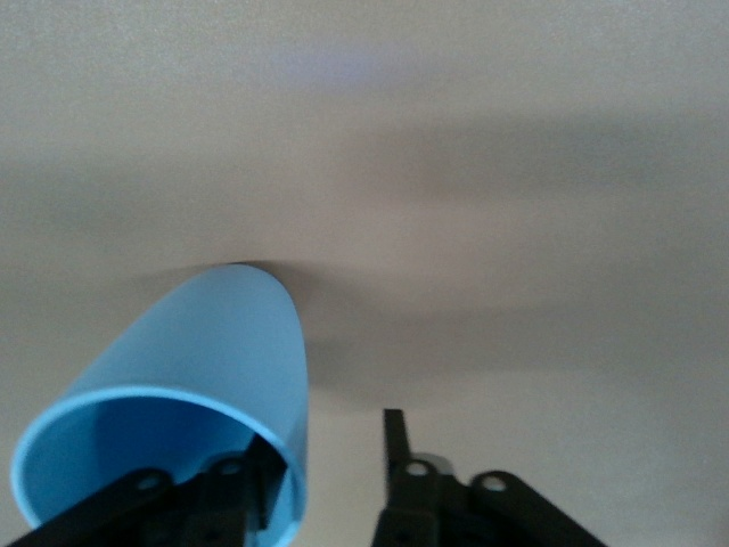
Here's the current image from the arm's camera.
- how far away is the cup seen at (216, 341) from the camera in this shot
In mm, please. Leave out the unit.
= 134
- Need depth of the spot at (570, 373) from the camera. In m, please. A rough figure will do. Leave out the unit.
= 0.23
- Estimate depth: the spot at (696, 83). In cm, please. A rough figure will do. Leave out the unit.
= 18
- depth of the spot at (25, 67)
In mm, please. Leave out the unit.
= 172
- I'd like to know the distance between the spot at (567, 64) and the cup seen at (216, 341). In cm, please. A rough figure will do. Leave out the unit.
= 17
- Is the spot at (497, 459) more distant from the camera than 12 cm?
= yes
